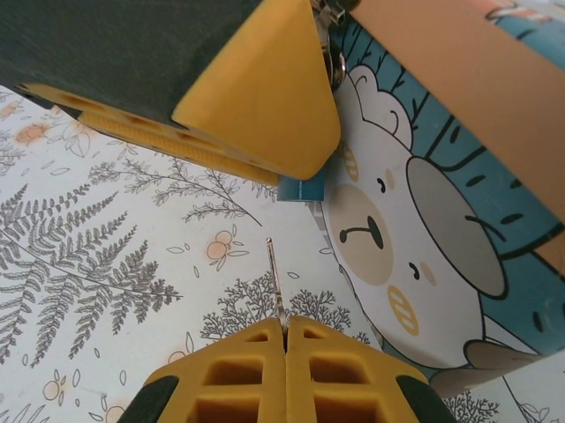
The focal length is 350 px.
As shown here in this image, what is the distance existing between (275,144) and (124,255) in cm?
14.0

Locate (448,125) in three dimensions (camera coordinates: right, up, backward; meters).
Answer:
(0.030, 0.015, -0.062)

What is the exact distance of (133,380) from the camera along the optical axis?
14.5 cm

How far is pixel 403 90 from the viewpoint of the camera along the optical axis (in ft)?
0.234

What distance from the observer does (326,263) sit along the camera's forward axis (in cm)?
16.1

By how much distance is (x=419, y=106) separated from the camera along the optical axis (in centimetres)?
6.8

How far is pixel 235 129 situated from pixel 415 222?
0.042 m

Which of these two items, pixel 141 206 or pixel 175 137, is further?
pixel 141 206

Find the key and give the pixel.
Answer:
(277, 284)

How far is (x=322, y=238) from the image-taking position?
0.168 meters

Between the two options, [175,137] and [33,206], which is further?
[33,206]

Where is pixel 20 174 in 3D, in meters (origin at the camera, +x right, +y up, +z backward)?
(-0.174, 0.024, -0.228)

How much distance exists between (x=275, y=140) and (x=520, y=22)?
4.4 centimetres

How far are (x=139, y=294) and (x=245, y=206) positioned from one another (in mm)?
68

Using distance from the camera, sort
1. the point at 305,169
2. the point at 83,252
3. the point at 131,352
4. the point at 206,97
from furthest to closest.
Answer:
1. the point at 83,252
2. the point at 131,352
3. the point at 305,169
4. the point at 206,97

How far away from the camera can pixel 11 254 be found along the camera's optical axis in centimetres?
19.2

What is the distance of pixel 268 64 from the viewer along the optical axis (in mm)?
63

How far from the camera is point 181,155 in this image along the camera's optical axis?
0.102 metres

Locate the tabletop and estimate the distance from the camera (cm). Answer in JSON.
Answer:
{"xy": [106, 256], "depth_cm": 18.2}
